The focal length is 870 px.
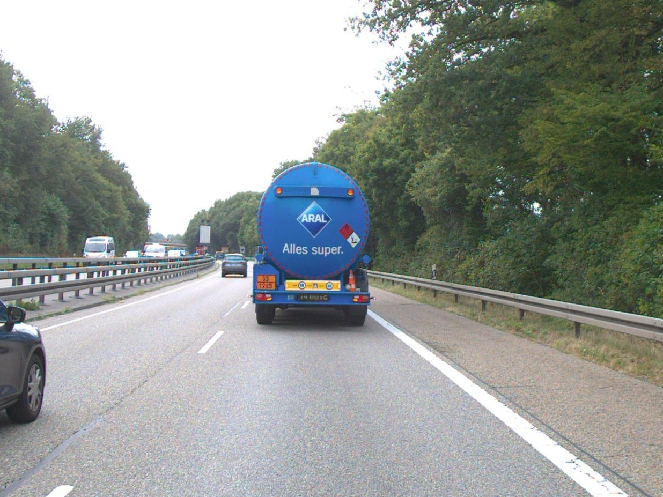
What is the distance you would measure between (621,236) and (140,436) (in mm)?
16941

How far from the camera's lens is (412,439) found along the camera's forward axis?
7.33 m

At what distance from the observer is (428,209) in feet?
156

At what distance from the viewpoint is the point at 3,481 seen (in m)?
5.78

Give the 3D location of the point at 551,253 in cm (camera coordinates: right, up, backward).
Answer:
(698, -16, -2752)

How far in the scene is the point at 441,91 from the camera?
28.8m

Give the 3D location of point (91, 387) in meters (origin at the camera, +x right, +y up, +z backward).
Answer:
(-2.76, -1.53, -9.96)

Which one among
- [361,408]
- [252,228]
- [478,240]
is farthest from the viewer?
[478,240]

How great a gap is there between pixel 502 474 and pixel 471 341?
9.93 metres

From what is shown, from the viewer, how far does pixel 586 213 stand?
2446cm

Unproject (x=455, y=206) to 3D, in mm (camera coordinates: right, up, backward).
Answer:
(5945, 1931, -41567)

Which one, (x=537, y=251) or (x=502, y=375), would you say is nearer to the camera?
(x=502, y=375)

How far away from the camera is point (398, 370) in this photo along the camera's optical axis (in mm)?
11601

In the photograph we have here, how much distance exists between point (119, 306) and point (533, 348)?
13.9m

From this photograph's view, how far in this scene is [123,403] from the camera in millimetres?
8826

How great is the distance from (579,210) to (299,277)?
10.6 metres

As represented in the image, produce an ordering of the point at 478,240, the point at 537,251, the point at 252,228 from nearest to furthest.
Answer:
the point at 252,228
the point at 537,251
the point at 478,240

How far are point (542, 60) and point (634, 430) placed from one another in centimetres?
1942

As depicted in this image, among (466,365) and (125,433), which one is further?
(466,365)

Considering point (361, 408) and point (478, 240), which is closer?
point (361, 408)

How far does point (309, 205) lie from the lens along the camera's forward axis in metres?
17.4

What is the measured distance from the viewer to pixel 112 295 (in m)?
29.4

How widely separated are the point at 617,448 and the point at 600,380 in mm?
3919
